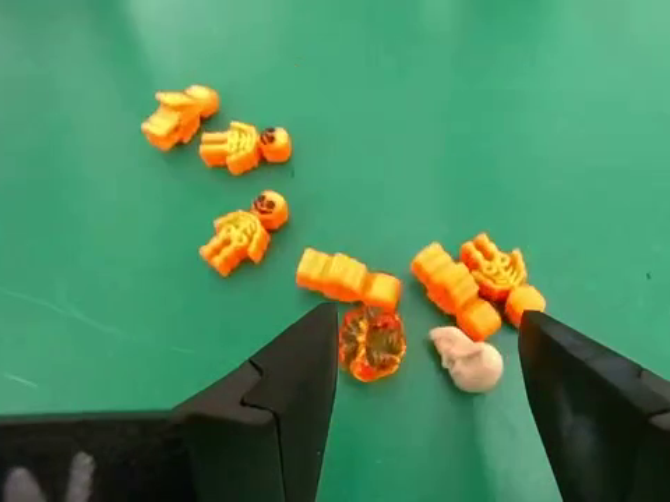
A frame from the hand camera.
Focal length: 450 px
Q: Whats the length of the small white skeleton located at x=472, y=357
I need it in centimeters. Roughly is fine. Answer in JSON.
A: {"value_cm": 2}
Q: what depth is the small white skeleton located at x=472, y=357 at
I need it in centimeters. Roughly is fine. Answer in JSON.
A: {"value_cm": 14}
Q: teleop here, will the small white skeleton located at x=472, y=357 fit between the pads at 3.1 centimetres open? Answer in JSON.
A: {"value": true}
